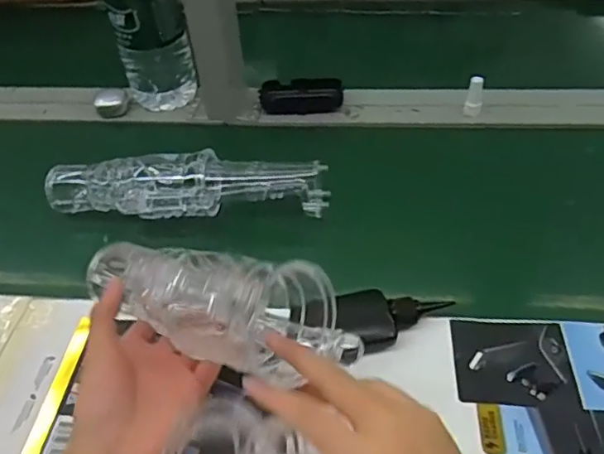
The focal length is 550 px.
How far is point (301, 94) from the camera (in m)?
0.721
